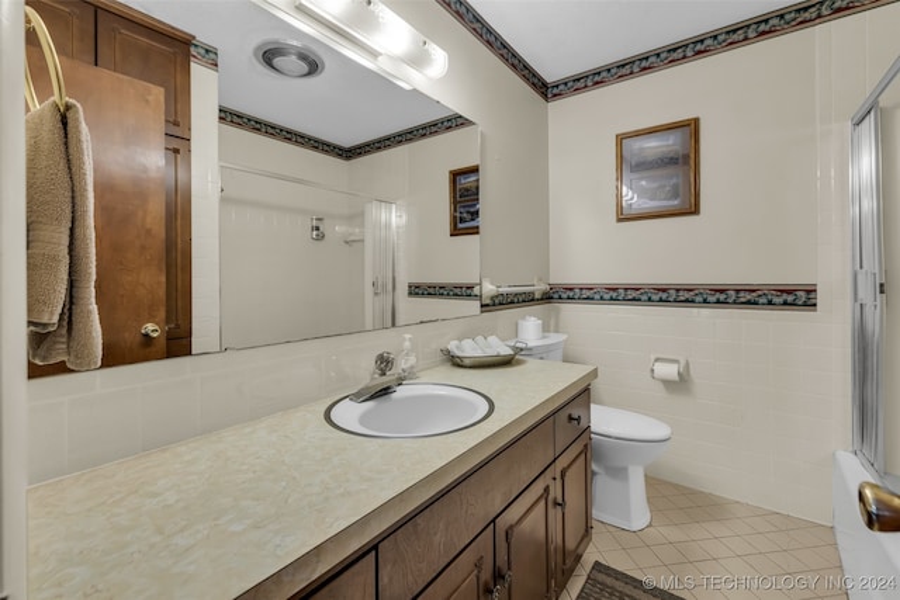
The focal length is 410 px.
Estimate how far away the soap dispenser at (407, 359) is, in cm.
144.3
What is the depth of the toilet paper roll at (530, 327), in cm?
213.9
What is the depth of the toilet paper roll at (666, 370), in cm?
218.9
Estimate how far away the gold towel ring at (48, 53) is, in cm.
46.9
